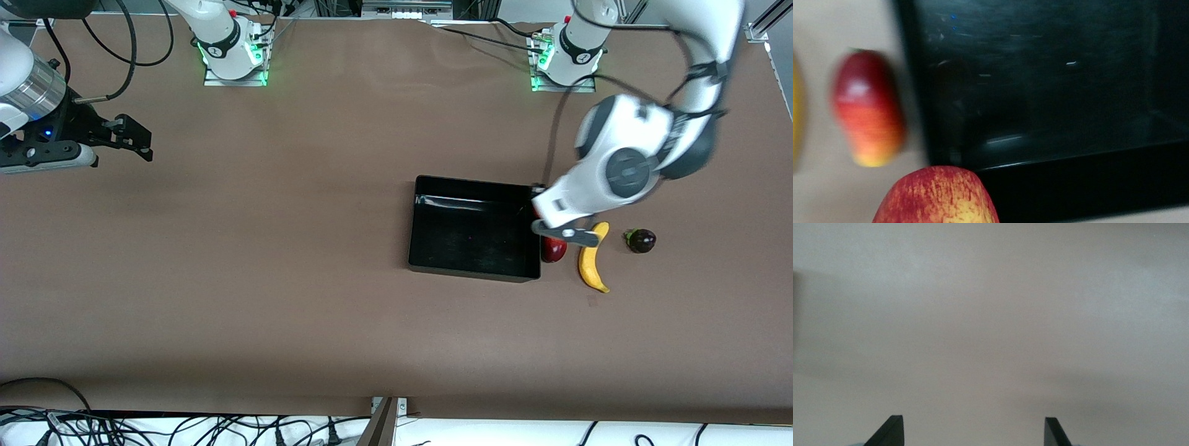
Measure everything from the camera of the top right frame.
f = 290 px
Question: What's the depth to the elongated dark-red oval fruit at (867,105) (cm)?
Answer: Around 26.5cm

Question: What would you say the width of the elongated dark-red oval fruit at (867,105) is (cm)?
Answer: Around 6.1cm

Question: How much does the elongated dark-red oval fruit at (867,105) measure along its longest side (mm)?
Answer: Around 112mm

